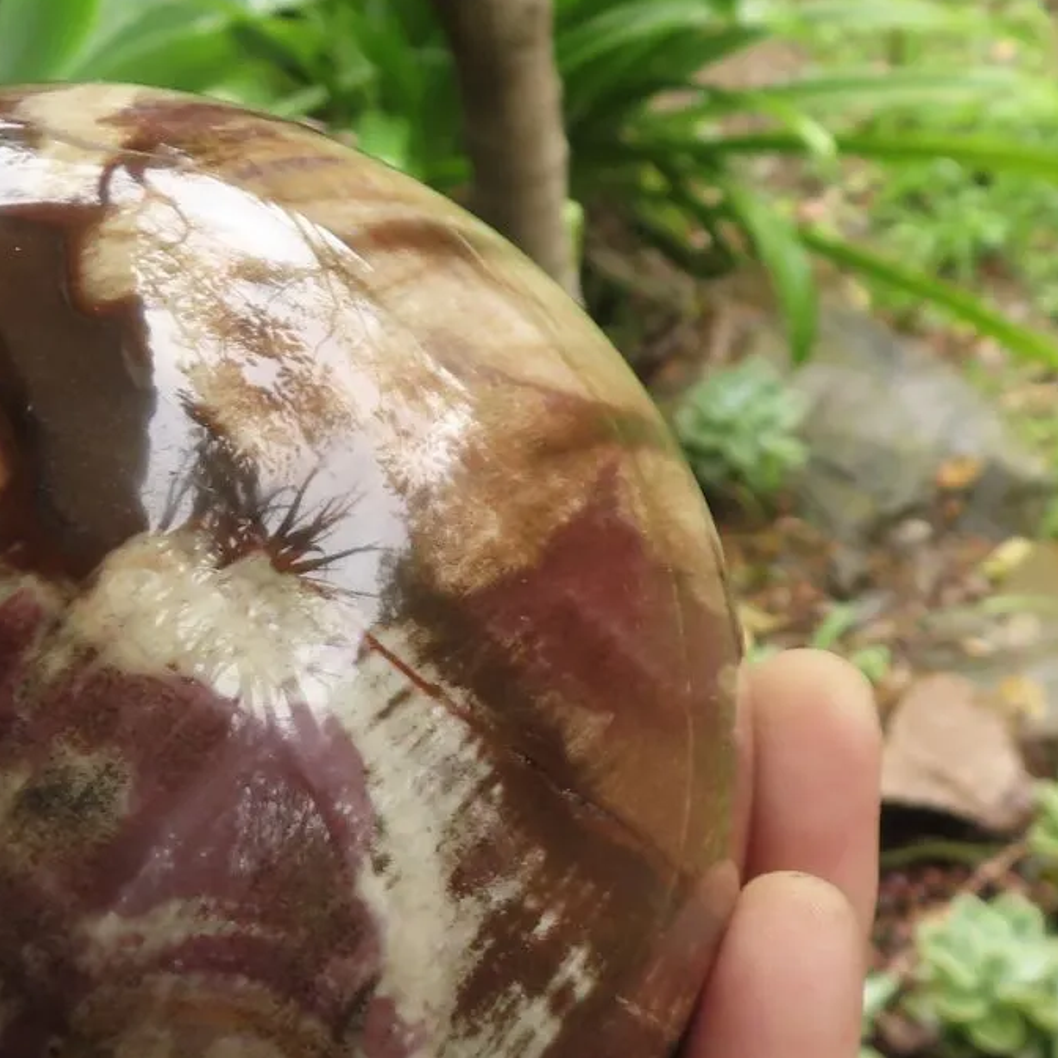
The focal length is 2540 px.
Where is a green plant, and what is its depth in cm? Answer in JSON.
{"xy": [1030, 998], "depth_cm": 84.7}
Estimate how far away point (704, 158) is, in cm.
106.3
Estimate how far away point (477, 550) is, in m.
0.505
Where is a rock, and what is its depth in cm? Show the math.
Location: (904, 440)
Endpoints: (758, 347), (1036, 523)
Span in the image = sqrt((1036 - 758)^2 + (523 - 347)^2) = 329 px
Real span ≈ 14.0 cm
Distance from the camera = focal length * real span / span in the image = 2540 * 14.0 / 329 = 108.1 cm
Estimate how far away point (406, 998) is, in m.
0.500
